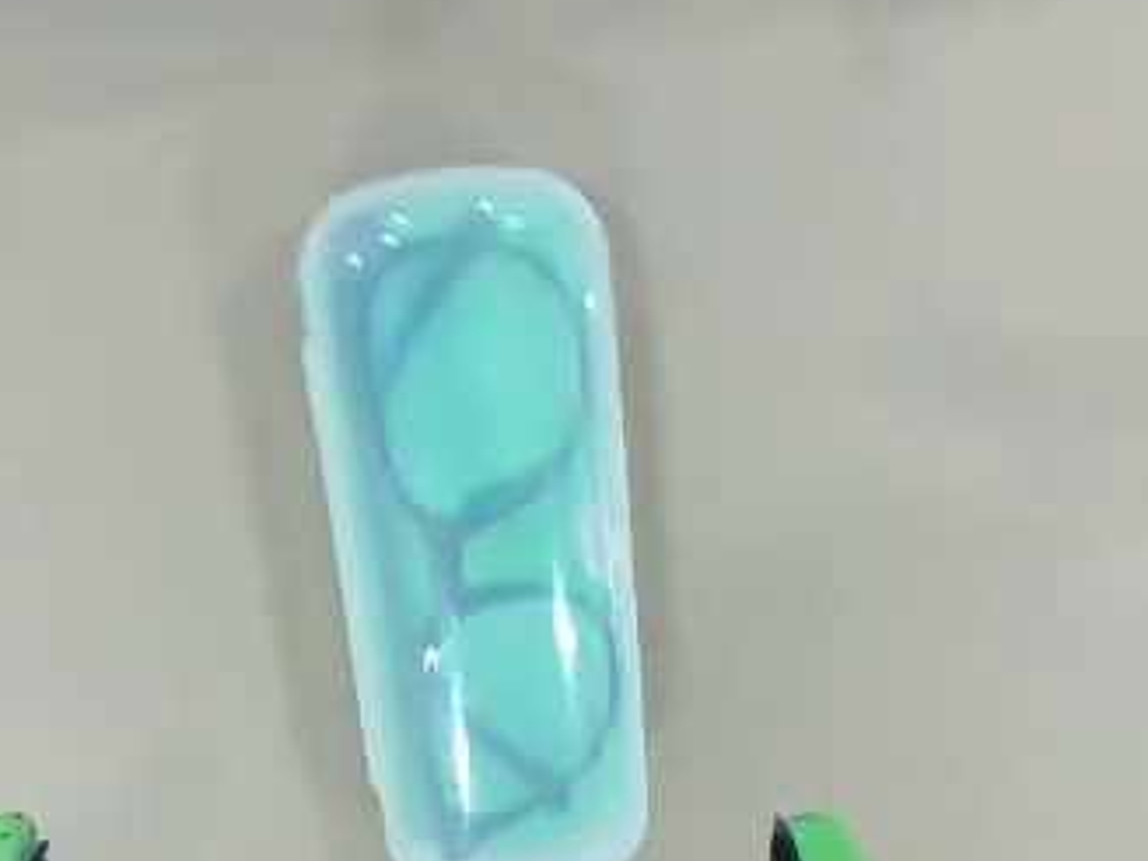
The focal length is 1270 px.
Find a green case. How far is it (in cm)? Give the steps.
Location: (470, 582)
Edges: (334, 549), (627, 528)
Span in the image = √((627 − 334)² + (549 − 528)²) = 294 px
Physical span ≈ 6.2 cm
Depth = focal length × physical span ÷ span in the image = 1270 × 6.2 ÷ 294 = 26.8 cm
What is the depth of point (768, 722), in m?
0.304
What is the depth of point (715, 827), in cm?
31.3
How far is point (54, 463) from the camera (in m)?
0.266
